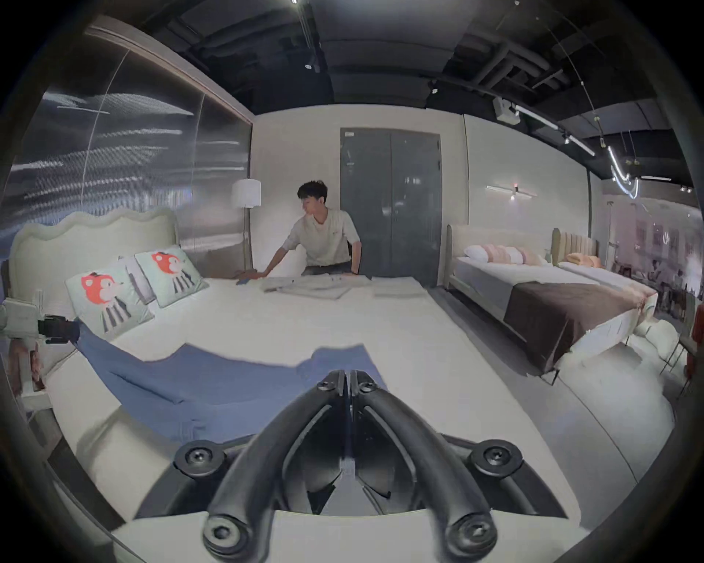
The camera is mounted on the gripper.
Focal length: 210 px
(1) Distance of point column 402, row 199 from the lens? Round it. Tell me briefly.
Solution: 2.7 metres.
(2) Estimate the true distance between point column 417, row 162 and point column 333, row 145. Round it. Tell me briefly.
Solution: Estimated: 1.2 metres.
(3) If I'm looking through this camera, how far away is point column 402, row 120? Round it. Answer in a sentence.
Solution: Point column 402, row 120 sits about 2.4 metres away.
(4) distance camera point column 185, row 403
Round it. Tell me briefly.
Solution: 0.3 metres, roughly.
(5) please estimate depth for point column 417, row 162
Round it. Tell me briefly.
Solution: Close to 2.5 metres.
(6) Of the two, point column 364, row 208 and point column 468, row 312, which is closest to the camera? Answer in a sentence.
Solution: I'd say point column 468, row 312.
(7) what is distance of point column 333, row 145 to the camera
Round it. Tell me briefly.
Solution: 2.5 metres from the camera.
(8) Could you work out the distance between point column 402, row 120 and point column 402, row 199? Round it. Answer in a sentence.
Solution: They're about 1.2 metres apart.
